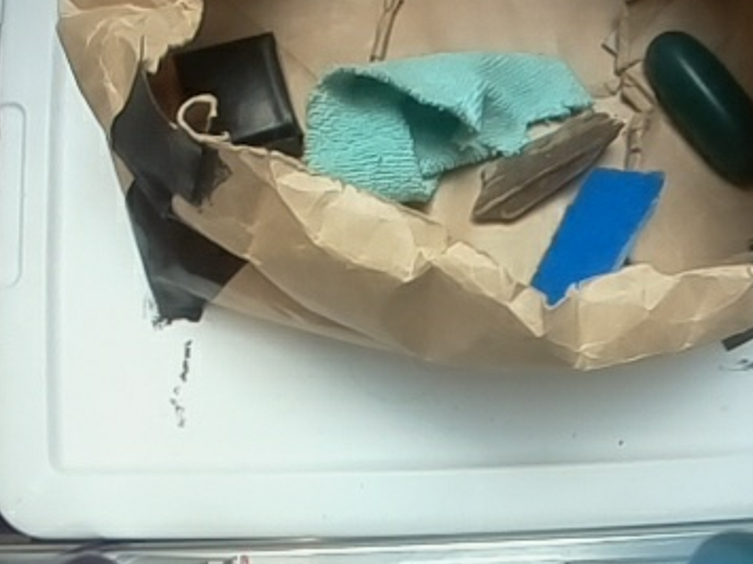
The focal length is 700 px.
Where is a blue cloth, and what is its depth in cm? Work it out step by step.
Location: (433, 109)
Edge pixels: (437, 54), (453, 171)
Span in pixels = √((453 - 437)² + (171 - 54)²) = 118 px
Real span ≈ 4.5 cm
Depth = focal length × real span / span in pixels = 700 × 4.5 / 118 = 26.7 cm
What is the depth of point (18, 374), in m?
0.292
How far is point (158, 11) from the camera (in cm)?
20.0
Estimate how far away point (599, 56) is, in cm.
29.7
